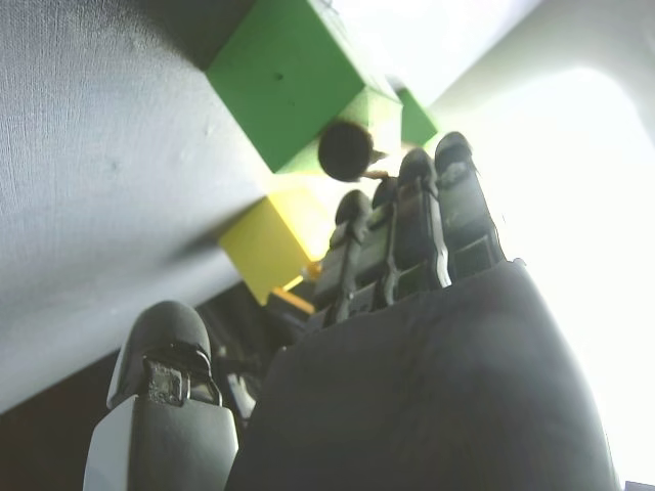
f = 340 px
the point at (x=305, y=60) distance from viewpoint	14.7 cm.
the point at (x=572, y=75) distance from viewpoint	47.3 cm.
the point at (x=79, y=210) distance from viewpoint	20.7 cm.
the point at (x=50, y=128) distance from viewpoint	14.1 cm.
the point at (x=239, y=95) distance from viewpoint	16.4 cm.
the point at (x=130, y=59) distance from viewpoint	13.6 cm.
